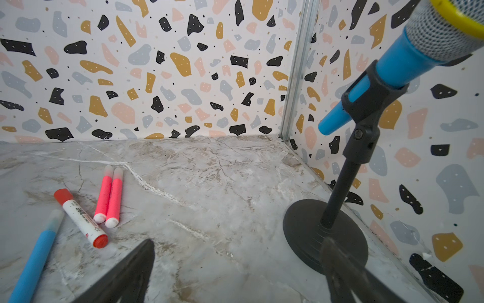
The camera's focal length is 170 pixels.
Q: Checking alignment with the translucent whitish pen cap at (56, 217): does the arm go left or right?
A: left
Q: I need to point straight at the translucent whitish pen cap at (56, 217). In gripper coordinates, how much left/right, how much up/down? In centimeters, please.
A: left: 25.9 cm / down: 9.8 cm
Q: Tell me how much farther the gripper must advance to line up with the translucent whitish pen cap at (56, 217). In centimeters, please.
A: about 11.0 cm
